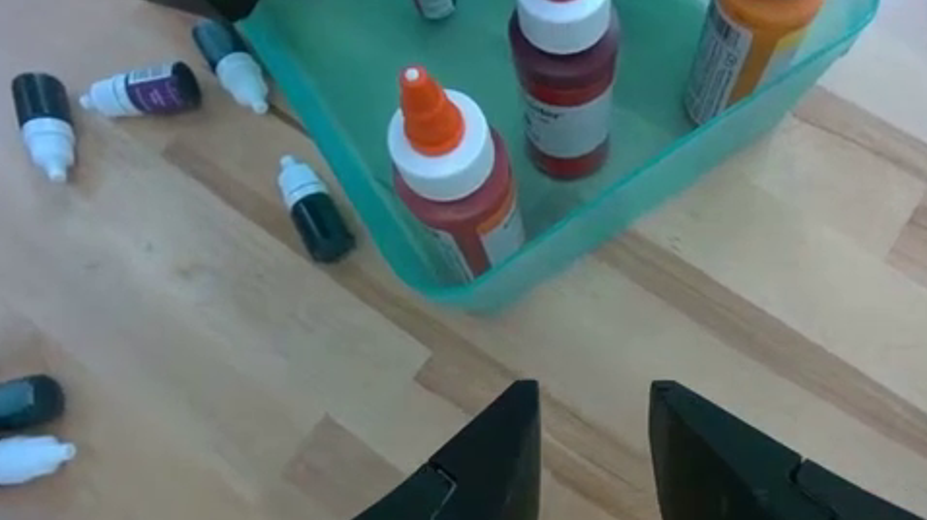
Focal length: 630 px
### Would the purple-labelled bottle @ (148, 90) appear on the right or left if this photo were shown unmirrored?
left

### Under the rule 'ignore the purple-labelled bottle @ (148, 90) unless it is the farther of it and the orange cap @ (431, 115) from the lens', is the purple-labelled bottle @ (148, 90) ignored?
no

### If the orange cap @ (431, 115) is to end up where the orange-capped bottle @ (768, 0) is now, must it go right or left in the camera view?
right

### Which of the orange cap @ (431, 115) or the purple-labelled bottle @ (148, 90) could the wrist camera touch with a longer straight move?
the purple-labelled bottle

### Which direction would be a mistaken instruction for sliding from the purple-labelled bottle @ (148, 90) over to the orange cap @ (431, 115) in this image, left or right?
left

